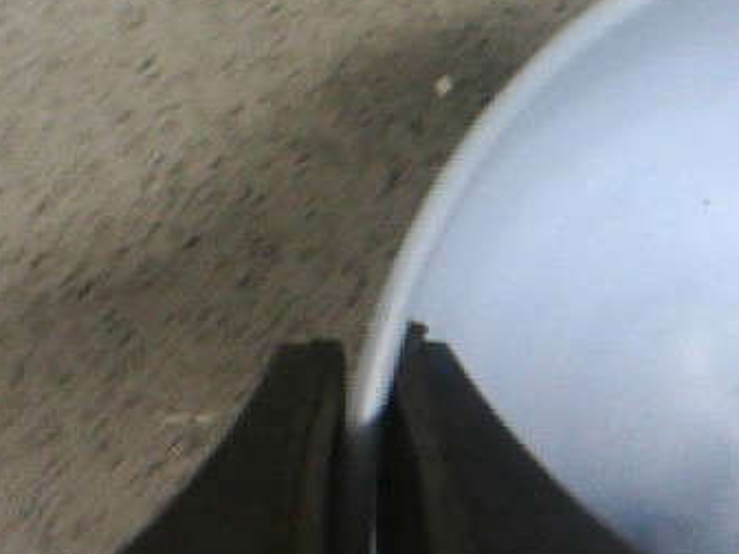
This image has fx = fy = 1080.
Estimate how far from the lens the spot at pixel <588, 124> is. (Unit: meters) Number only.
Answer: 0.147
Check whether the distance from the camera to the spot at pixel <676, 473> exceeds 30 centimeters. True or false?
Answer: False
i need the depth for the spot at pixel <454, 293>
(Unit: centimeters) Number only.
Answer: 14.8
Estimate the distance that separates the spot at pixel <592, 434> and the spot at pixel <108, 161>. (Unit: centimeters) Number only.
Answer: 13.3
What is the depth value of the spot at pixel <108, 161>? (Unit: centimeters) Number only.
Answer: 24.5
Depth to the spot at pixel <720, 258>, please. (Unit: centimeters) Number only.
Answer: 16.5
